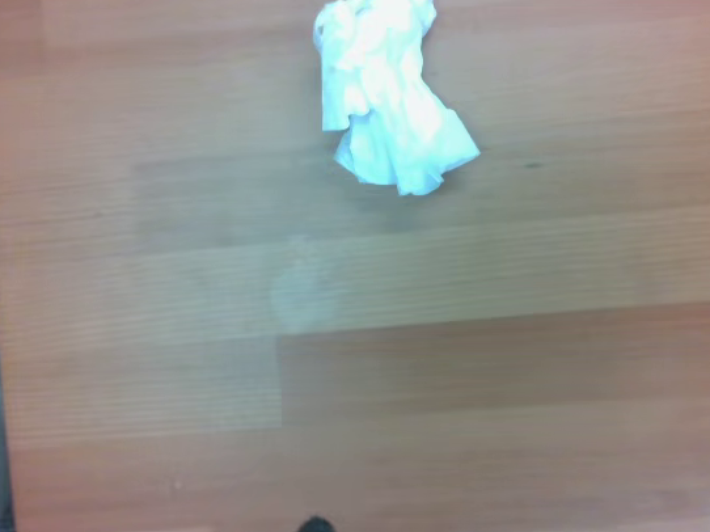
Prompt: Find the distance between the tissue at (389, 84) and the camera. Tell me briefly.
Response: Maybe 33.7 cm.

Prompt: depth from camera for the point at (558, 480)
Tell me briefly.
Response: Estimated at 35.7 cm.

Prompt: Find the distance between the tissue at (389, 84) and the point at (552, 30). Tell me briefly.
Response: It comes to 8.4 cm.

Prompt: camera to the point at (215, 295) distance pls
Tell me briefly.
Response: 36.2 cm or so.

